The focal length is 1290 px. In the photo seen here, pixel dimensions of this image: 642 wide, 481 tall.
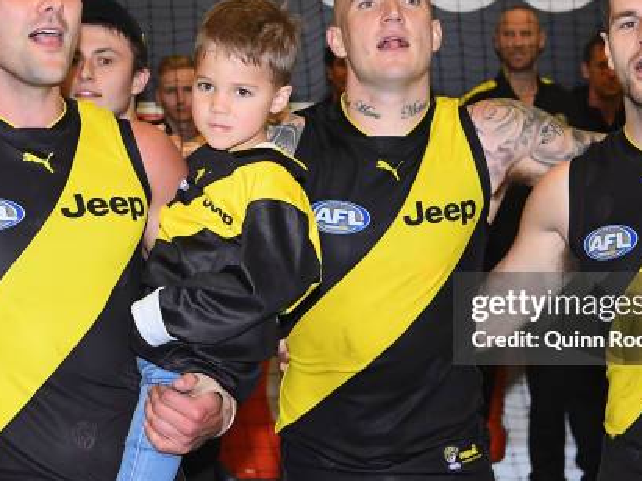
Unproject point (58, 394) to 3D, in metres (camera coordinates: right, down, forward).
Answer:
(-0.68, 0.40, 3.37)

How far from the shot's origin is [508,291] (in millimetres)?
4030

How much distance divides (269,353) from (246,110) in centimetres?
65

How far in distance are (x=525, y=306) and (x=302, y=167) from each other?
101cm

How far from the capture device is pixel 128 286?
3.48m

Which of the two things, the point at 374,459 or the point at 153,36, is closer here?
the point at 374,459

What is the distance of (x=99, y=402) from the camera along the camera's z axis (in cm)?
342

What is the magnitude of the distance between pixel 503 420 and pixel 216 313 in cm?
480

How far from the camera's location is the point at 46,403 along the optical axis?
132 inches

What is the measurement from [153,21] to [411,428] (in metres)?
4.66

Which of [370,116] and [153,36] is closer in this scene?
[370,116]

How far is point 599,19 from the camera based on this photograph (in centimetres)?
765

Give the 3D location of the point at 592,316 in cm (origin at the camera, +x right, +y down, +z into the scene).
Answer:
(85, 24, 399)

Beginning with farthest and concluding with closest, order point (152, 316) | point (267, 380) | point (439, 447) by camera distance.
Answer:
point (267, 380) → point (439, 447) → point (152, 316)

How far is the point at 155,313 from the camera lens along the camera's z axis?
3.22 m

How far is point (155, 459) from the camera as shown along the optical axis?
3280 mm

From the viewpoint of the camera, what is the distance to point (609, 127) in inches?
266

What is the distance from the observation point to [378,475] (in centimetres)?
378

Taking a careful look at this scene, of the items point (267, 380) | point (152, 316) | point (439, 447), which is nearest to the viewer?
point (152, 316)

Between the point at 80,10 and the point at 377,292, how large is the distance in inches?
46.0

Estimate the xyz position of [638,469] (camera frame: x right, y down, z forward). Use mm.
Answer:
(891, 643, 3599)

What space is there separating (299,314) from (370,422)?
1.26 feet
